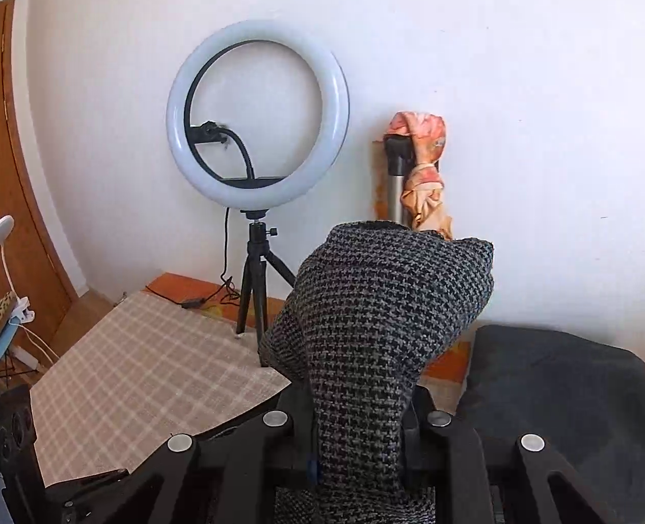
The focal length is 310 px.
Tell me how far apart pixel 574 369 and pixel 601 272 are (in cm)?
12.3

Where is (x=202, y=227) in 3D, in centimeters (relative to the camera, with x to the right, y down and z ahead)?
(-22.9, -6.6, 56.8)

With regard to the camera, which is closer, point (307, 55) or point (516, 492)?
point (516, 492)

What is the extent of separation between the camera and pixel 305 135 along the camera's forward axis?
36.1 cm

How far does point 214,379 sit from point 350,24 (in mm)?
502

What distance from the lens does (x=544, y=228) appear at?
28.1 cm

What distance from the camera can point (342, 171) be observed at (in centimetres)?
37.1

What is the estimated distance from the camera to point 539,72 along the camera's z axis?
0.207 m

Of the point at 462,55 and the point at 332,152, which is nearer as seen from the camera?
the point at 462,55

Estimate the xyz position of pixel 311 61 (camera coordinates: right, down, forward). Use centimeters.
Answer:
(-1.7, -21.5, 28.9)

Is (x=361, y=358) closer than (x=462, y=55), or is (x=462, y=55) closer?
(x=361, y=358)

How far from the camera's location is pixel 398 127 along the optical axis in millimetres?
277

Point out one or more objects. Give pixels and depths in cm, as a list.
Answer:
- dark grey pillow (566, 412): 23.2 cm
- pants (377, 330): 8.4 cm
- orange cloth (427, 176): 27.0 cm
- black tripod (258, 250): 40.8 cm

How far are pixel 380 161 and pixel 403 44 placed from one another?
0.456 ft

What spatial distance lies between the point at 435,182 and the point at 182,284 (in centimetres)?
62.7

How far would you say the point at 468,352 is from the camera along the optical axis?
41.4cm

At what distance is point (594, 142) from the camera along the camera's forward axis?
20.9cm

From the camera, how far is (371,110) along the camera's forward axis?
12.44 inches
